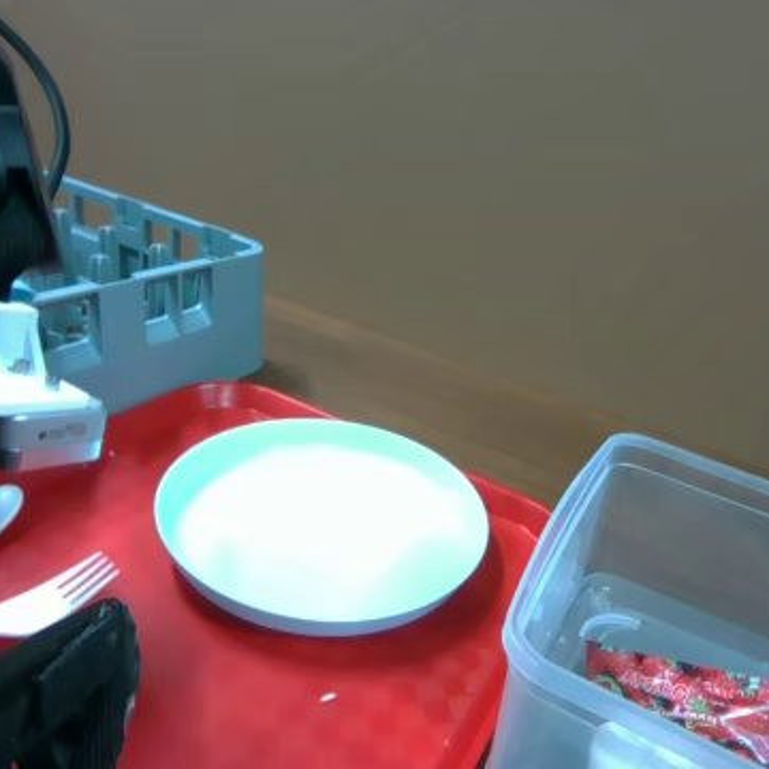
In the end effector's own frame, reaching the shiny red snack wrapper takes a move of 4.9 inches right, 7.9 inches down and 6.2 inches forward.
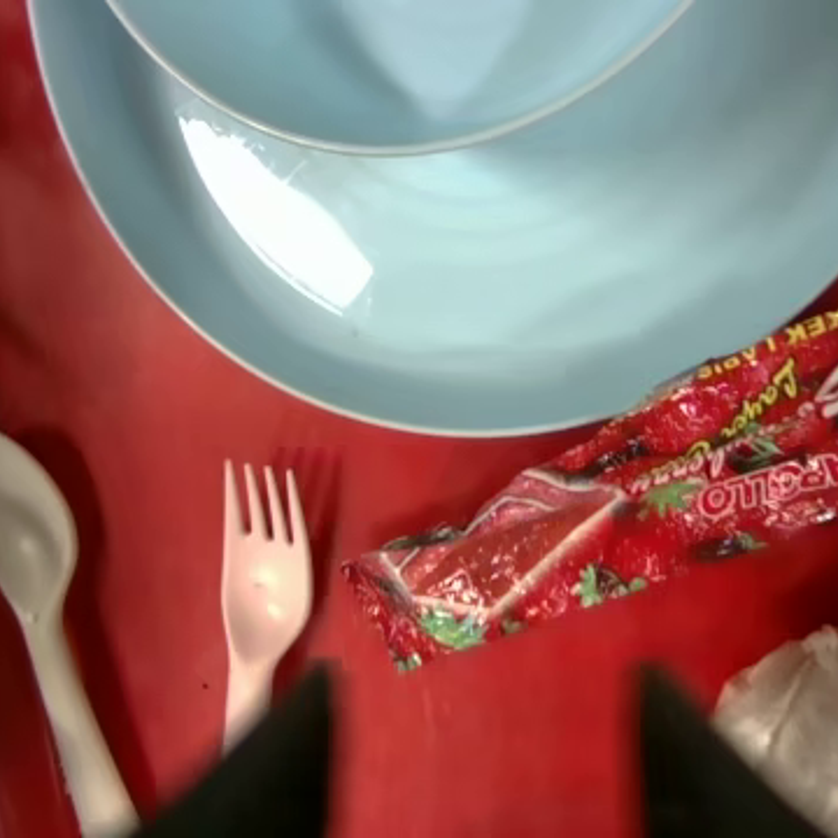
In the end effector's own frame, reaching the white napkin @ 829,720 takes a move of 2.8 inches right, 1.9 inches down and 1.7 inches forward.
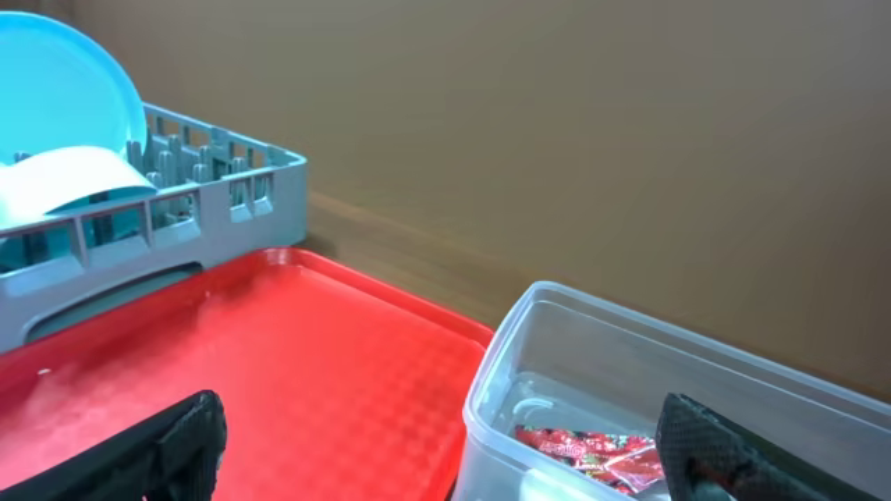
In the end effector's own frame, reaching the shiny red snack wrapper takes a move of 5.0 inches right, 7.9 inches down and 6.3 inches forward.
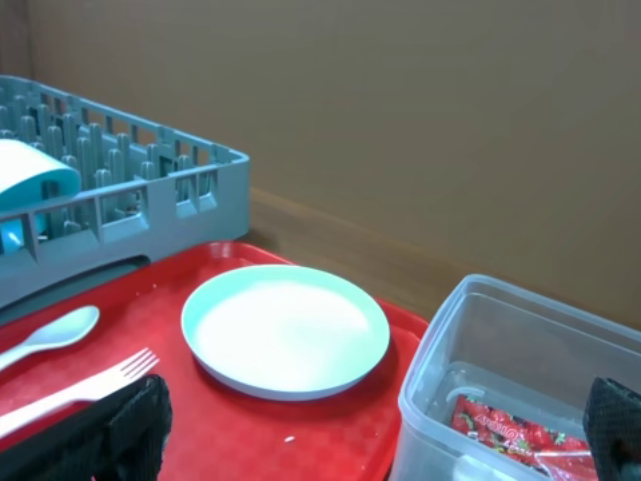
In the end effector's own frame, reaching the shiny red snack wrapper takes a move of 4.8 inches right, 8.0 inches down and 6.1 inches forward.
